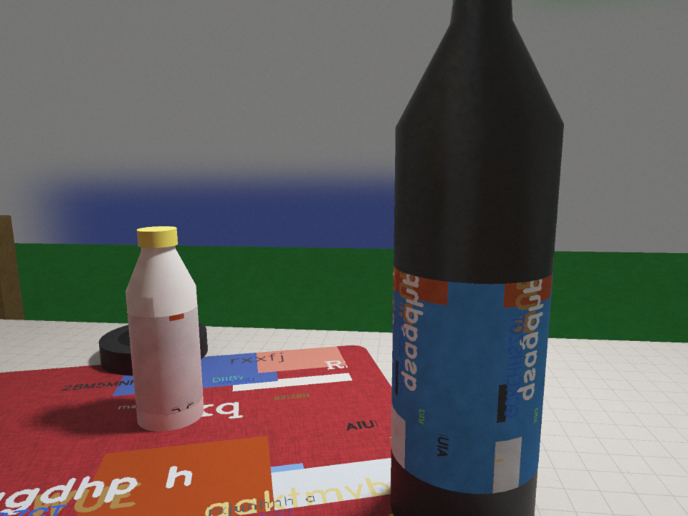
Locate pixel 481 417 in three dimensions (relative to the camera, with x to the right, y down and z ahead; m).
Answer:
(0.071, 0.082, 0.259)

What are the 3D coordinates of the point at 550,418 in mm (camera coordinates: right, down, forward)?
(174, 136, 424)

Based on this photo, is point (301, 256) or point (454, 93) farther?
point (301, 256)

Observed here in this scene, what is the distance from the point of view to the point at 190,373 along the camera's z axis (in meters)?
0.411

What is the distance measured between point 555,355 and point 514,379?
341 mm

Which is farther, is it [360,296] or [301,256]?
[301,256]

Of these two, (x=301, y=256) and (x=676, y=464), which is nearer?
(x=676, y=464)

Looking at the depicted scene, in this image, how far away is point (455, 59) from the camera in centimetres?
24.7

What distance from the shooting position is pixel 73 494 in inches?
12.97

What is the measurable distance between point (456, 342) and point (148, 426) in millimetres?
280

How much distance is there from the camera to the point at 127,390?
1.575ft

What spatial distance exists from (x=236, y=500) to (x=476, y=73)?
29.0 centimetres

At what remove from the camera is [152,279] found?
388mm

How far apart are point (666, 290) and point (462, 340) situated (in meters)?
3.585

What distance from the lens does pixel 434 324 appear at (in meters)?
0.258

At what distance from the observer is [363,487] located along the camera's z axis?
0.335 metres

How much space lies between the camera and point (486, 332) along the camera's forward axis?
0.820ft

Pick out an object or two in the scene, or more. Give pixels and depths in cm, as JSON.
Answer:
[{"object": "bottle", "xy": [164, 335], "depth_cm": 39.2}]
